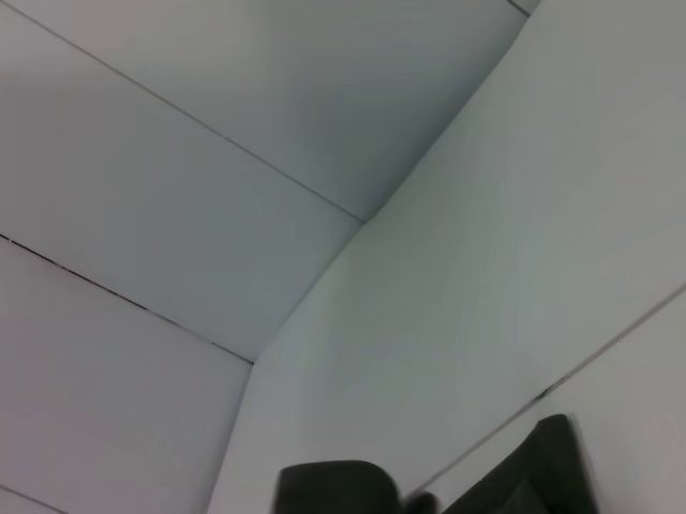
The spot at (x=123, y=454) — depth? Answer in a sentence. The scene depth at the spot at (x=123, y=454) is 40.0 inches.
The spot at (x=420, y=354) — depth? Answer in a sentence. The scene depth at the spot at (x=420, y=354) is 24.3 inches.
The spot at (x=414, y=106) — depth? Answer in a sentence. The scene depth at the spot at (x=414, y=106) is 36.8 inches.
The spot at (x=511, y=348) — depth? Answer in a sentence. The scene depth at the spot at (x=511, y=348) is 19.1 inches.
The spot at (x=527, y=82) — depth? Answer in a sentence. The scene depth at the spot at (x=527, y=82) is 29.3 inches.
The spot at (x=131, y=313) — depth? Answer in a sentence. The scene depth at the spot at (x=131, y=313) is 45.5 inches.
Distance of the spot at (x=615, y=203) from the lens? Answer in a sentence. The image puts the spot at (x=615, y=203) at a depth of 18.3 inches.
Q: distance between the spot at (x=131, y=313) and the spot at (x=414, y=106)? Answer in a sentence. The 3D distance between the spot at (x=131, y=313) and the spot at (x=414, y=106) comes to 24.2 inches.
